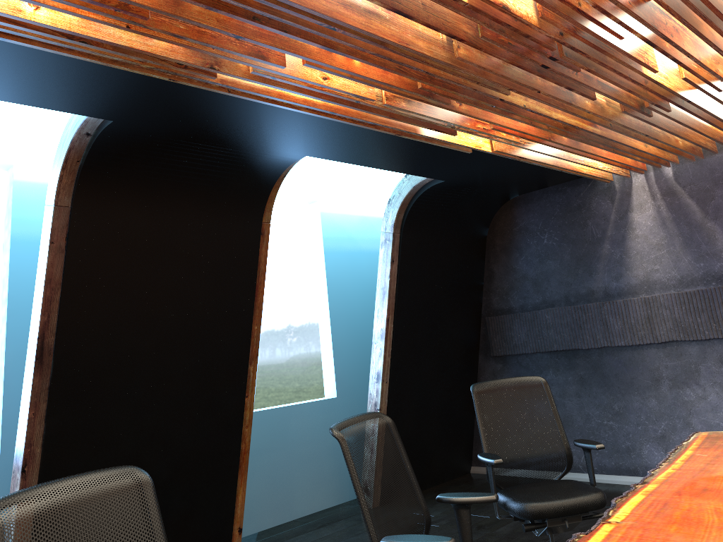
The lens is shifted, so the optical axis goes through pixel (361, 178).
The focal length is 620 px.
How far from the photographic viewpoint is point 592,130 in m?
4.70

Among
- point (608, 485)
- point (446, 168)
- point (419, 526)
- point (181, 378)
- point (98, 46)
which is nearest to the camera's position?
point (98, 46)

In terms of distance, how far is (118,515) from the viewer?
2000mm

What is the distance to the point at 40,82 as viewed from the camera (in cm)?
324

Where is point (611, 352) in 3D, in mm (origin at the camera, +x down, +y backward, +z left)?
(1768, -6276, -2537)

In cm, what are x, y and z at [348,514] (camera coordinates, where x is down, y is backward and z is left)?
(326, -599, 13)

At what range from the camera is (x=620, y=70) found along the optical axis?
361 cm

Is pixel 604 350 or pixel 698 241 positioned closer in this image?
pixel 698 241

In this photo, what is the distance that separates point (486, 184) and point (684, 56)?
9.84ft

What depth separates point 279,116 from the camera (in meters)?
4.02

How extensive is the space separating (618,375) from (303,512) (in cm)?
342

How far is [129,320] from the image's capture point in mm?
4412

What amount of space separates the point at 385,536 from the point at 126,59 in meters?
2.36

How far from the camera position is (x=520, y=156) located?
5.09m

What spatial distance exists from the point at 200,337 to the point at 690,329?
14.5 feet

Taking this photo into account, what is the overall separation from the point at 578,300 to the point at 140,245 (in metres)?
4.52

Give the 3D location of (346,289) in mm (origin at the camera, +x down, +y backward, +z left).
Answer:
(1319, -7318, 179)

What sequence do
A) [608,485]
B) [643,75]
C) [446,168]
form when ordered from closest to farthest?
[643,75] → [446,168] → [608,485]

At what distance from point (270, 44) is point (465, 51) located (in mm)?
1043

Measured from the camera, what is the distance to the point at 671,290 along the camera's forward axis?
19.5 feet

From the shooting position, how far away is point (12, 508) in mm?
1769

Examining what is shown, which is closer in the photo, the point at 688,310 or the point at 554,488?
the point at 554,488

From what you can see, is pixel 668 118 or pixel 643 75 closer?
pixel 643 75
